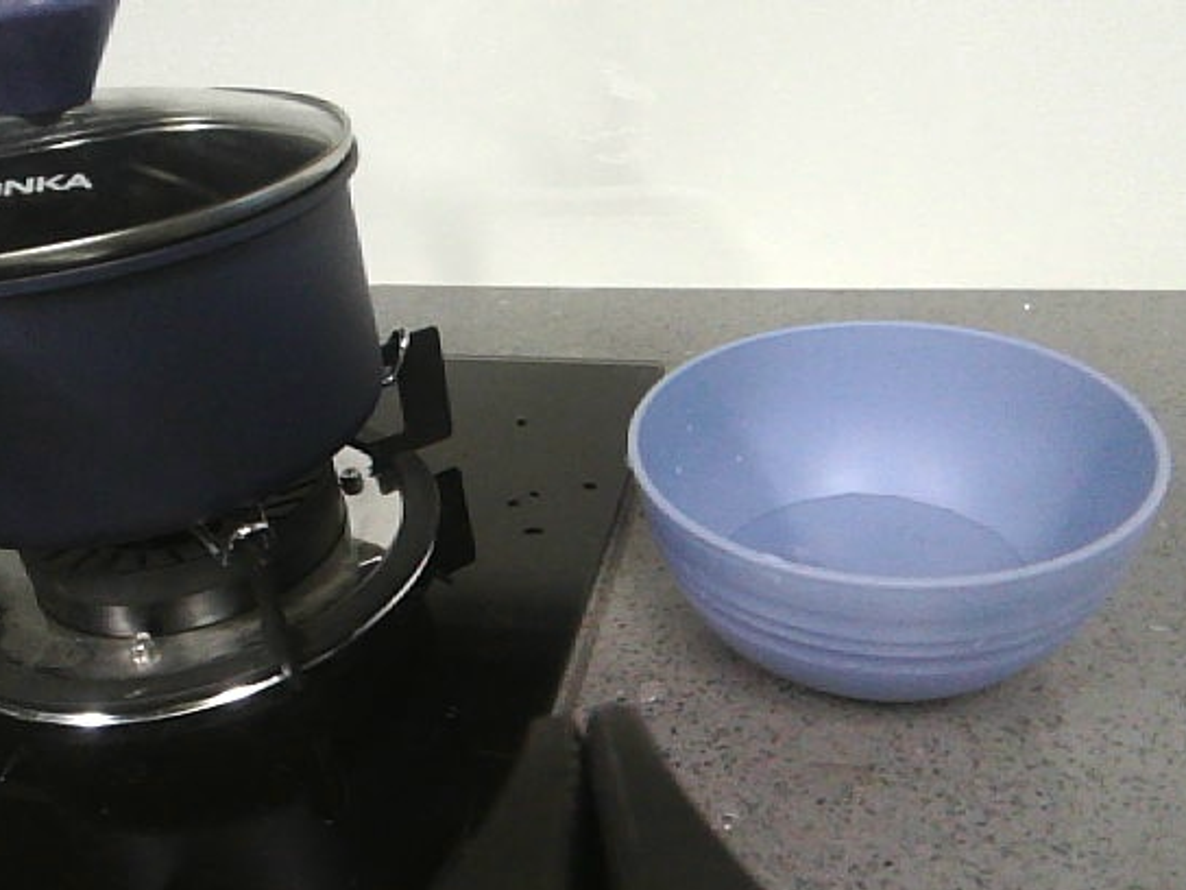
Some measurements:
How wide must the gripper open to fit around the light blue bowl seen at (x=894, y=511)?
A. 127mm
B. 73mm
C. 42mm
A. 127mm
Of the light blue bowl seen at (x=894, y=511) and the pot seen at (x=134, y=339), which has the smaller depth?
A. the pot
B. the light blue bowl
A. the pot
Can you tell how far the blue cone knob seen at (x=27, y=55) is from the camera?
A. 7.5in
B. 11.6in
B. 11.6in
